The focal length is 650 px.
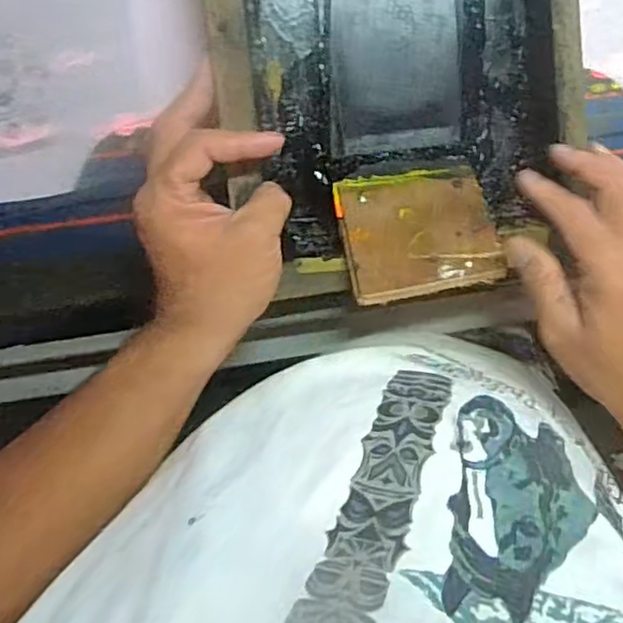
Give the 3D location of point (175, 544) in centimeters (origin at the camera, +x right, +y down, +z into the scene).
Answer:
(-6.1, 10.9, 35.0)

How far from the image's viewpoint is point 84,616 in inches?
13.11

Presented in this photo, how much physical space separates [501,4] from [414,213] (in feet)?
0.575

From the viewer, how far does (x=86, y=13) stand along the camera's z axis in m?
0.472

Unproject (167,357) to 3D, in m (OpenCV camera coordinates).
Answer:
(-0.079, 0.023, 0.403)

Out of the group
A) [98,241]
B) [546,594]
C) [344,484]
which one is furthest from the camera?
[98,241]

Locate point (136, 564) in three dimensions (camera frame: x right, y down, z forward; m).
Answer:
(-0.079, 0.117, 0.352)

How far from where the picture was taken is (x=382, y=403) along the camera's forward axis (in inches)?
15.68

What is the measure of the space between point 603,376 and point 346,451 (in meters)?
0.158

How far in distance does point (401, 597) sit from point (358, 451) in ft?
0.288

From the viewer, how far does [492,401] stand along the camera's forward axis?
40.1cm

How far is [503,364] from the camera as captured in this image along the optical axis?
1.553 ft

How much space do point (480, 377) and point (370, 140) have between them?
0.187 meters

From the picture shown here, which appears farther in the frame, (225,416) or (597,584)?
(225,416)

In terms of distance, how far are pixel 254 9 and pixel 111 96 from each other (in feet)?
0.420

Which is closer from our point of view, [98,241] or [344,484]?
[344,484]

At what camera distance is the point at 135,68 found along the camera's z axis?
483 mm

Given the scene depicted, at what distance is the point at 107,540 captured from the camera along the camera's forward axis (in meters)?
0.387

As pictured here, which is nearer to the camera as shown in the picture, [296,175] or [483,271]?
[483,271]

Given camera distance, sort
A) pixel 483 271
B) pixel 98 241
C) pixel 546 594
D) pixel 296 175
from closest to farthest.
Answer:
pixel 546 594 < pixel 483 271 < pixel 296 175 < pixel 98 241

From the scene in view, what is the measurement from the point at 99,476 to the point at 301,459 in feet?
0.381

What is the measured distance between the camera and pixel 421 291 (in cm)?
40.8

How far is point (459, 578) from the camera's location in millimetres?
317
